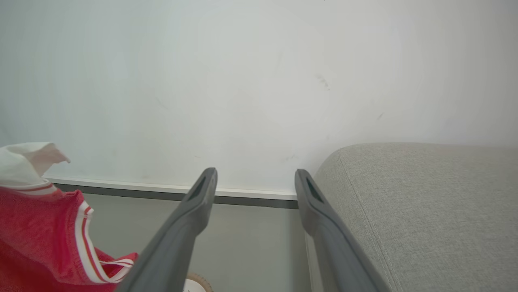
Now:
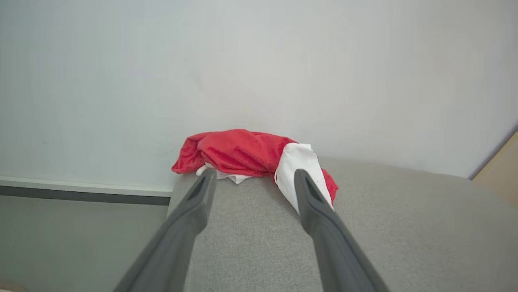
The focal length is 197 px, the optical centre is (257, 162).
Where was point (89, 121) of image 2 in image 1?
[226, 135]
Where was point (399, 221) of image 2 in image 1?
out of view
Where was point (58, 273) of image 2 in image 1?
[211, 267]
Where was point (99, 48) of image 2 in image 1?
[236, 68]
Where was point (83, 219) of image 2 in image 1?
[221, 220]
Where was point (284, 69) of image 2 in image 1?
[422, 47]
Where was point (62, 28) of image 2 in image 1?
[207, 56]
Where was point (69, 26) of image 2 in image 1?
[213, 54]
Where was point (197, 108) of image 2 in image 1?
[321, 108]
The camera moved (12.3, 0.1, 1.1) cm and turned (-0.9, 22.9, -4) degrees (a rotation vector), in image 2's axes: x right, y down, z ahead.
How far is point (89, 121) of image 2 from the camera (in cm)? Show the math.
In image 1: (226, 135)
Lens distortion: too large to triangulate
Depth ≈ 48.0 cm
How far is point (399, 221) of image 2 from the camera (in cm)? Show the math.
In image 1: out of view, so can't triangulate
Depth ≈ 30.8 cm
